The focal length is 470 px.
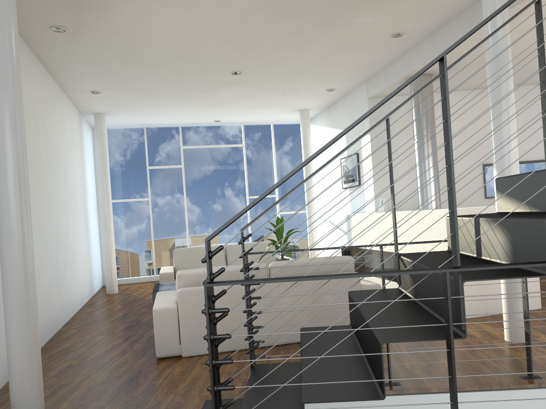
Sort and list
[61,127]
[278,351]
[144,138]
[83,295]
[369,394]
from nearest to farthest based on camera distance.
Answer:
[369,394] → [278,351] → [61,127] → [83,295] → [144,138]

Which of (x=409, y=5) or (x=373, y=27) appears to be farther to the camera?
(x=373, y=27)

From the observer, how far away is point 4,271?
7.49 ft

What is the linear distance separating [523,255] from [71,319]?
4336mm

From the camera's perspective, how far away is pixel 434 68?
4552mm

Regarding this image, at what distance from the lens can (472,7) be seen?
365 centimetres

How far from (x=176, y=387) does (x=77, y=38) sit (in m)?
2.83

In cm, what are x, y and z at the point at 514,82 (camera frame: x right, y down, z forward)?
(272, -151, 531)

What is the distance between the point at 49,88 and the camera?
4.51 m

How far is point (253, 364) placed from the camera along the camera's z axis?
2396 millimetres

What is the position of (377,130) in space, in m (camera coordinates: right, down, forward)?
(1.24, -1.03, 5.60)

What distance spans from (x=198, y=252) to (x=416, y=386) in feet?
12.7

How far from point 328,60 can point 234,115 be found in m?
2.49

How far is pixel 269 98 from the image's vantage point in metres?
6.09

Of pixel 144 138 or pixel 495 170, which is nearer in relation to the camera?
pixel 495 170

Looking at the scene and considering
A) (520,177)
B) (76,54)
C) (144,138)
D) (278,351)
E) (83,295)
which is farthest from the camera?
(144,138)

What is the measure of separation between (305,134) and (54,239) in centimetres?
386

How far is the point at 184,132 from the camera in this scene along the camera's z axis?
755 centimetres

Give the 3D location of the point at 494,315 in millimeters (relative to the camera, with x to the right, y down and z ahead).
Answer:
(1719, 764, 3676)

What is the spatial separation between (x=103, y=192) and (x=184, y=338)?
3739 mm

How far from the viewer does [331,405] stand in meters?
2.31

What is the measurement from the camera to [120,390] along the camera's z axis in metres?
2.56
